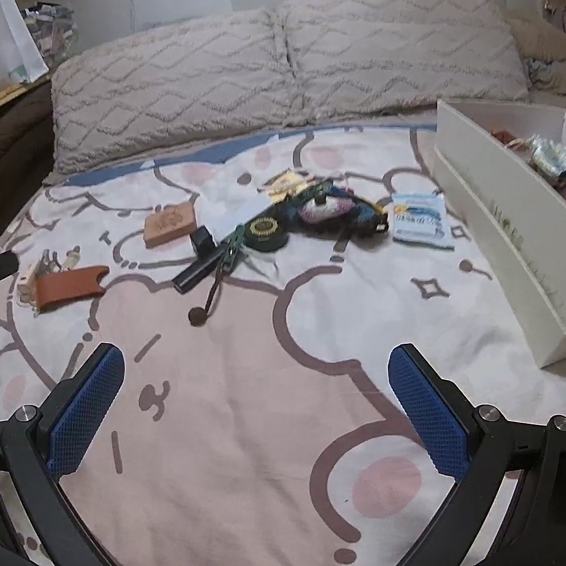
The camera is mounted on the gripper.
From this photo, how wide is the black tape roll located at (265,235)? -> roughly 4.7 centimeters
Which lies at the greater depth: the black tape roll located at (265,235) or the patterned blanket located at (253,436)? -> The black tape roll is more distant.
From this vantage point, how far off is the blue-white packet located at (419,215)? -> It's about 31.4 centimeters away.
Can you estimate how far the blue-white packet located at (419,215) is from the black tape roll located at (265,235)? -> 17.5 centimeters or so.
